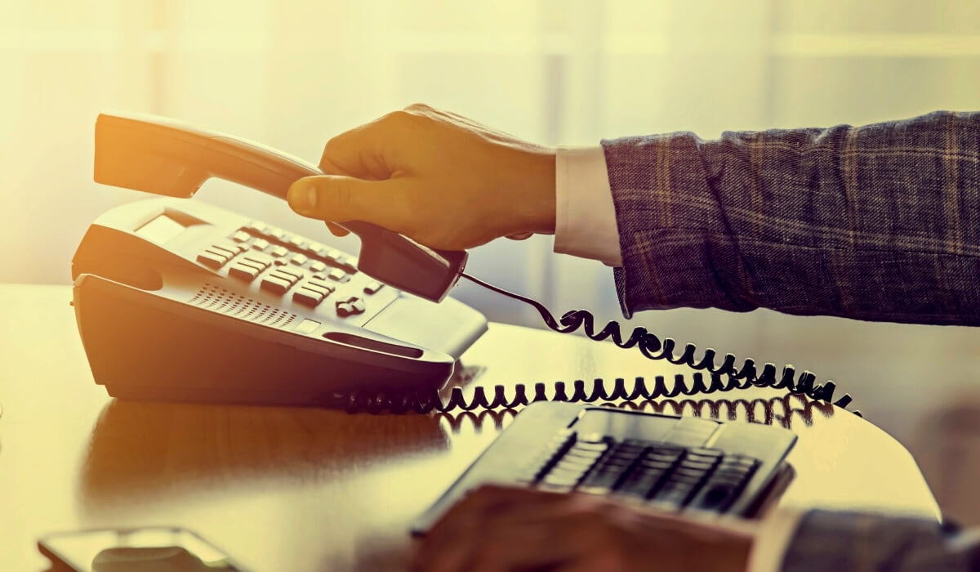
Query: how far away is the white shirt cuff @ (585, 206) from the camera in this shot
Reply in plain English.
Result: 0.876 m from the camera.
